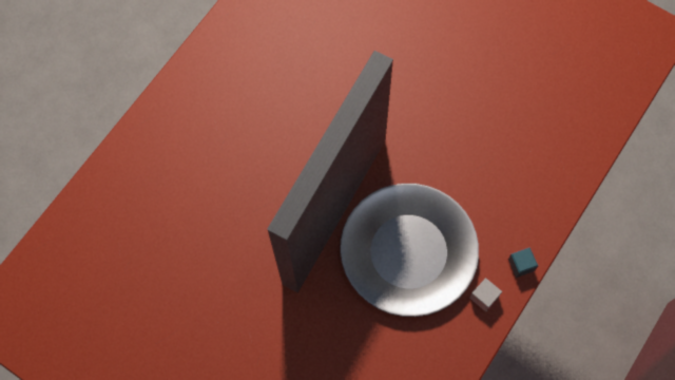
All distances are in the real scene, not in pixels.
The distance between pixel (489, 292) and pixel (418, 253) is 0.092 metres.
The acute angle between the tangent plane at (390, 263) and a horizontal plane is 0 deg.
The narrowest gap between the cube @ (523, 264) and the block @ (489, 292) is 0.029 metres.
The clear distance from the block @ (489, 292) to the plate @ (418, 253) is 0.008 metres.
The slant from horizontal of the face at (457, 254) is 25 deg.
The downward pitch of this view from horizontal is 70 deg.
